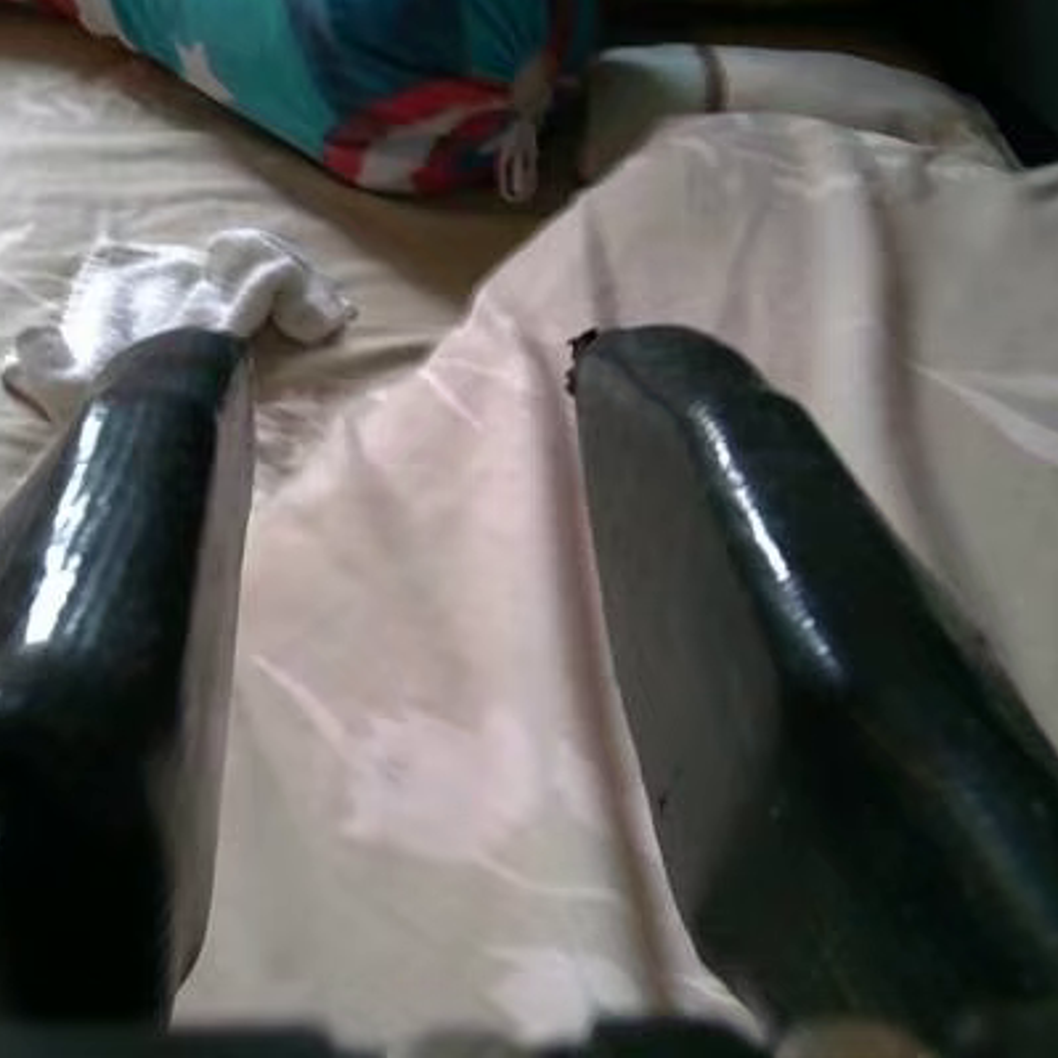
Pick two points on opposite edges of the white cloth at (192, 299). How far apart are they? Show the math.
True size ≈ 17.6 cm
Edges: (13, 356), (309, 263)
Size in the image = sqrt((309 - 13)^2 + (356 - 263)^2) = 310 px
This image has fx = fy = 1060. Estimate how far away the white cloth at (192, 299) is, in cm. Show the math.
Depth = focal length * true size / size in the image = 1060 * 17.6 / 310 = 60.2 cm
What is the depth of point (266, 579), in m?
0.371
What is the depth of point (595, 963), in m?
0.254
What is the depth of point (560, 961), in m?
0.256
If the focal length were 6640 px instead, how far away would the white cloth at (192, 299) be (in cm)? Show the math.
Depth = focal length * true size / size in the image = 6640 * 17.6 / 310 = 377.0 cm
